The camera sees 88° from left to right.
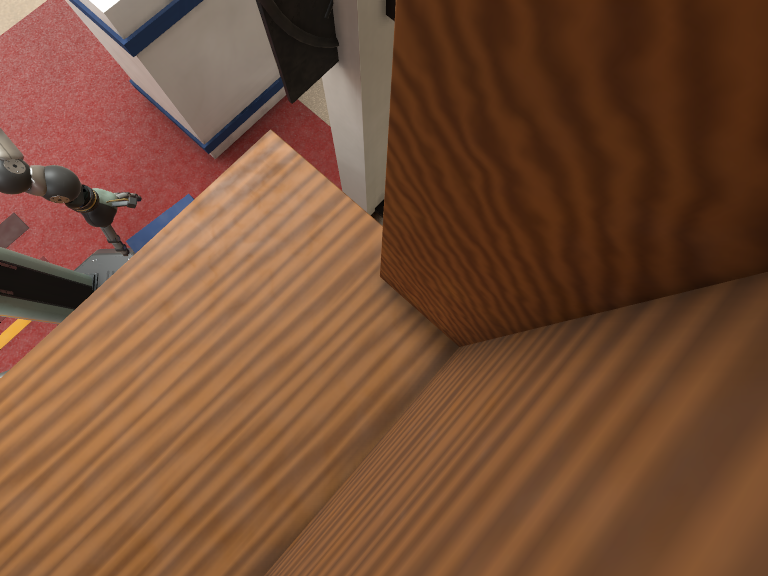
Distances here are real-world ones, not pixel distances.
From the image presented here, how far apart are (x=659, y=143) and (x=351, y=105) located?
132.0 centimetres

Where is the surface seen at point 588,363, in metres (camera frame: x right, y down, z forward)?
(0.090, 0.033, 0.175)

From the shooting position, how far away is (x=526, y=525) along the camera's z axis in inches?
4.94

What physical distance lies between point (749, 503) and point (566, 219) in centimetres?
11.7

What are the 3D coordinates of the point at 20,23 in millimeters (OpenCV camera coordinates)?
(-2164, -1575, 2368)

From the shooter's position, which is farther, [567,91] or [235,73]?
[235,73]

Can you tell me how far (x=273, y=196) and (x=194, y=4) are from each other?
142.7 centimetres

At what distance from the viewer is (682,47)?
90 millimetres

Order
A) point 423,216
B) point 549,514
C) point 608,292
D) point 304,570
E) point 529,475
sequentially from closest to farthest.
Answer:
1. point 549,514
2. point 529,475
3. point 608,292
4. point 423,216
5. point 304,570

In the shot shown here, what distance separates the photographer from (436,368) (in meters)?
0.546

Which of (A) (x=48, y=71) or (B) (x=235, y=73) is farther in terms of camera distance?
(A) (x=48, y=71)

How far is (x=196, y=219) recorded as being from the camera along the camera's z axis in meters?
0.580

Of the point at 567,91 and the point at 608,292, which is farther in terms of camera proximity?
the point at 608,292

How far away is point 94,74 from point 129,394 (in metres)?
2.627

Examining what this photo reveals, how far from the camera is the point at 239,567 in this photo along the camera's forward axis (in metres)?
0.493

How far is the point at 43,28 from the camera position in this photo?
236.5 cm

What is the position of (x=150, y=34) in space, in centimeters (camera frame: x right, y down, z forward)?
(-85.6, -92.9, 145.9)

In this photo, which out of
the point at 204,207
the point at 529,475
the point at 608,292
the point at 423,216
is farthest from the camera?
the point at 204,207

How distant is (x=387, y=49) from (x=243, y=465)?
111.7 cm

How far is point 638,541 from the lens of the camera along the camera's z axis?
0.288 ft

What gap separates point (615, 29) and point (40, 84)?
3.192 m

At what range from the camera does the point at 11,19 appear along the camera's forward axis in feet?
7.832

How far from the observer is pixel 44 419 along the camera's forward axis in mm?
521
